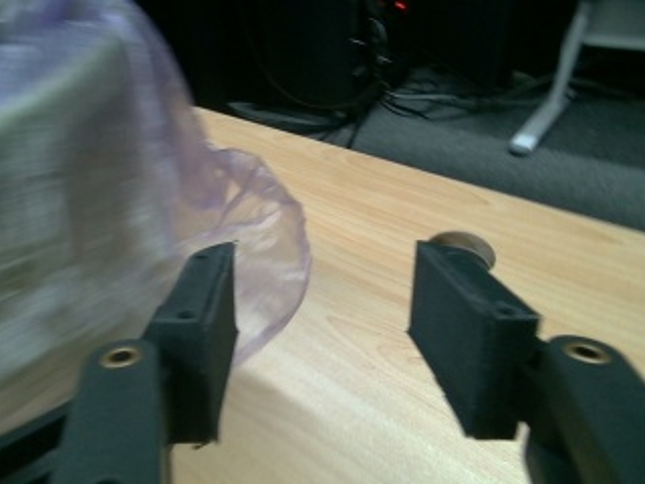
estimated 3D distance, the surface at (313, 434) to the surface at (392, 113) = 1716 mm
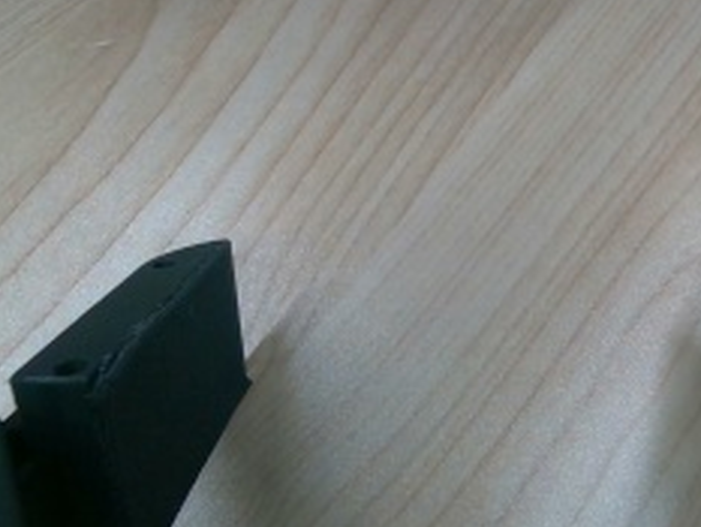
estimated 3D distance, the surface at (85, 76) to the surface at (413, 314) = 84 mm
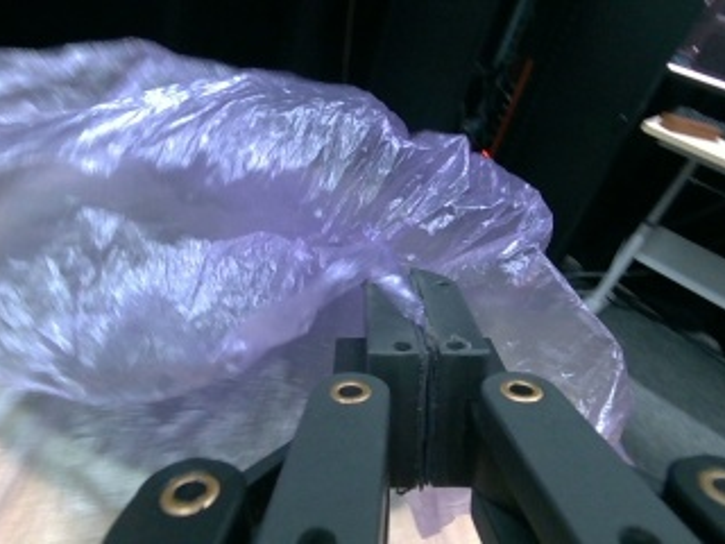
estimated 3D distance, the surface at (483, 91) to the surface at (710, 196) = 864 mm
